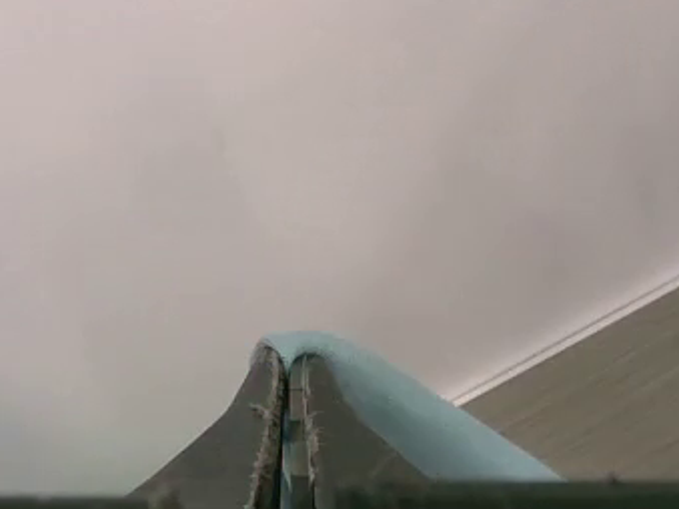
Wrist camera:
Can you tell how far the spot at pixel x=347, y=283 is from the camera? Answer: About 631 mm.
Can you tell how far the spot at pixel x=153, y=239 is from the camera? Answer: About 539 mm.
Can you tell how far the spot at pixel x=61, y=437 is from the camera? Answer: About 622 mm.
